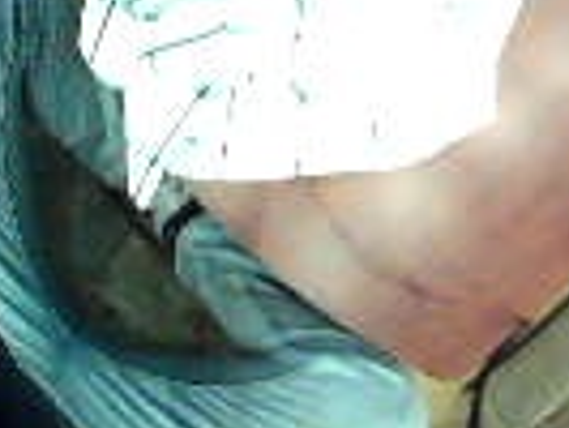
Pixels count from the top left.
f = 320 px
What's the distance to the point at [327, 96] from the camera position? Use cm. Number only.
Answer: 22.3
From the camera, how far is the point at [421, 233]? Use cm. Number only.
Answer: 30.5
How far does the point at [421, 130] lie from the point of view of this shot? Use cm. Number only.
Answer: 23.7
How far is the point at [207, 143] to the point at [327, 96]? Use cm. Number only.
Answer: 9.2
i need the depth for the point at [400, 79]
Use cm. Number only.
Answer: 21.4
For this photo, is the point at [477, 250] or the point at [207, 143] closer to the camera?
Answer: point at [207, 143]
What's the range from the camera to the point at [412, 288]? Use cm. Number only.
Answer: 33.7
